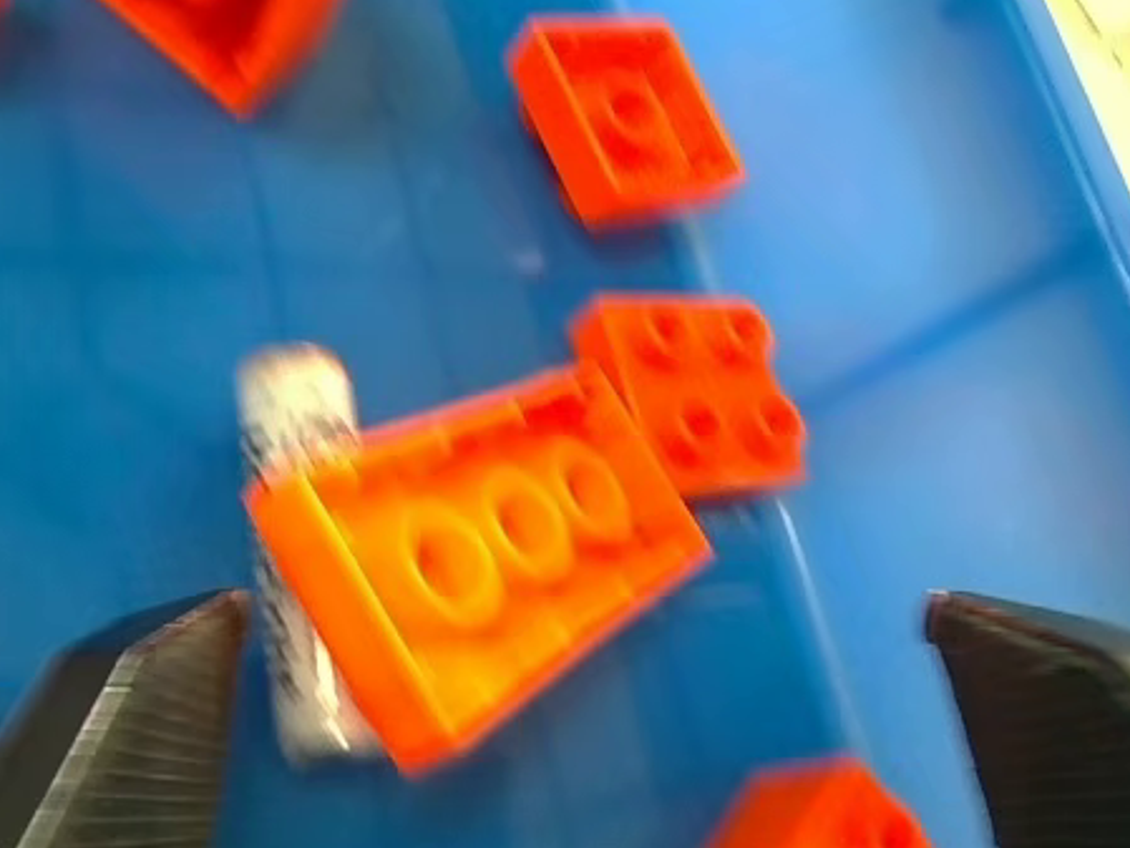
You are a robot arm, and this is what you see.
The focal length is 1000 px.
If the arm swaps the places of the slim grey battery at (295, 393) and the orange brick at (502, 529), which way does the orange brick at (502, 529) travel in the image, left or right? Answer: left
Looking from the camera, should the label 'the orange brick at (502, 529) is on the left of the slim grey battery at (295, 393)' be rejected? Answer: yes
